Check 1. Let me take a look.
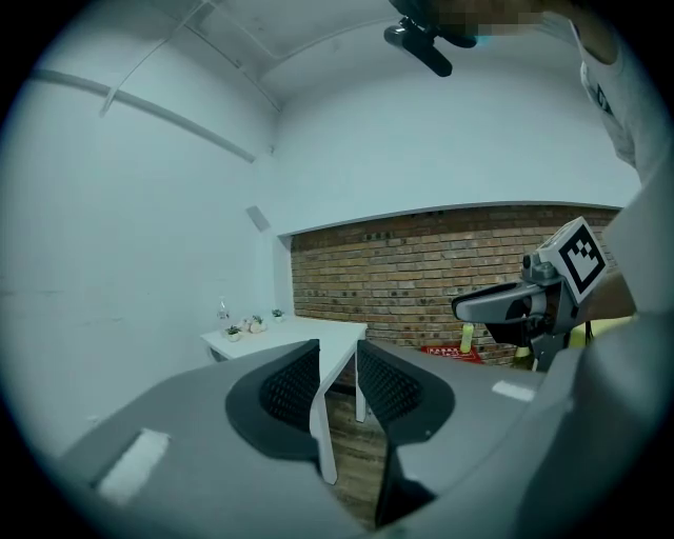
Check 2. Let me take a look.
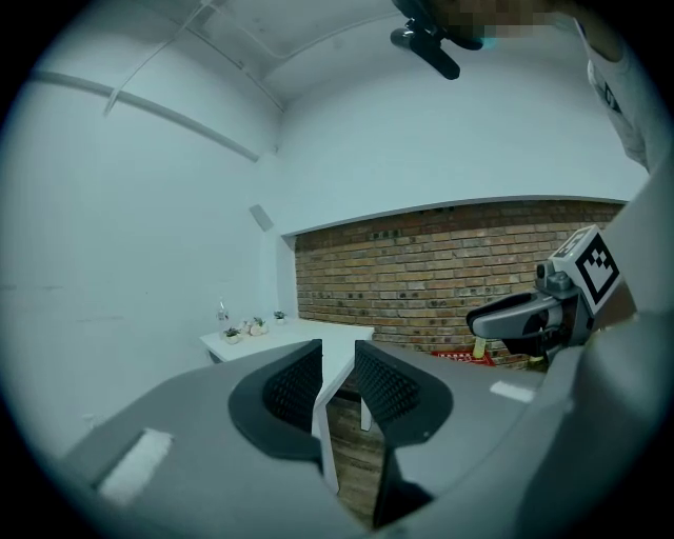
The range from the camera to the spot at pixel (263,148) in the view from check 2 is 115.8 centimeters.
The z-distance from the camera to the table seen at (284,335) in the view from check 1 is 78.3 centimeters.
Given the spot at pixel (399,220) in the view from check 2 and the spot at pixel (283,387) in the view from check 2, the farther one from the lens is the spot at pixel (399,220) in the view from check 2.
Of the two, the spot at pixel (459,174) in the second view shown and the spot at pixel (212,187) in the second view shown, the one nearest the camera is the spot at pixel (459,174) in the second view shown.
